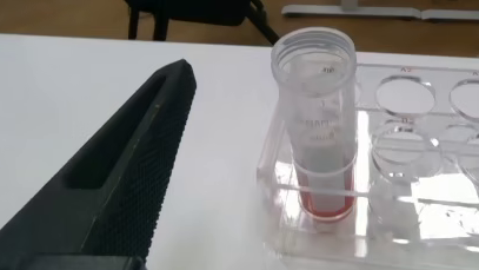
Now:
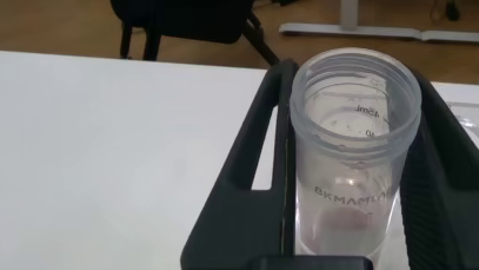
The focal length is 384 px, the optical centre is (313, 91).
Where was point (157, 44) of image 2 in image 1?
[165, 27]
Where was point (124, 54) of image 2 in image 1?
[132, 37]
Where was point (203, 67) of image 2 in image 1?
[213, 46]
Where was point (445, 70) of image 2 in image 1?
[444, 47]
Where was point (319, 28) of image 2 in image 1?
[320, 10]
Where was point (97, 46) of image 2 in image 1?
[105, 31]
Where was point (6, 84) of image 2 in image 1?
[45, 64]
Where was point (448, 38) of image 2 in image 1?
[448, 16]
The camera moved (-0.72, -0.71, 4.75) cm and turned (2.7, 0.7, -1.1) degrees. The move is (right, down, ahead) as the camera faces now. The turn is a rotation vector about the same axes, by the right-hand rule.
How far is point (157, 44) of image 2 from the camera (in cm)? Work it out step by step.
In image 1: (165, 27)
Lens distortion: small
Without the rotation = (165, 27) rotated by (-2.7, -0.7, 1.1) degrees = (162, 42)
Disparity in x = 162 - 157 = 5 px, too small to triangulate
Estimated depth: about 93.4 cm
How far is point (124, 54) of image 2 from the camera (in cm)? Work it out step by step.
In image 1: (132, 37)
Lens distortion: small
Without the rotation = (132, 37) rotated by (-2.7, -0.7, 1.1) degrees = (128, 52)
Disparity in x = 128 - 124 = 4 px, too small to triangulate
Estimated depth: about 147.0 cm
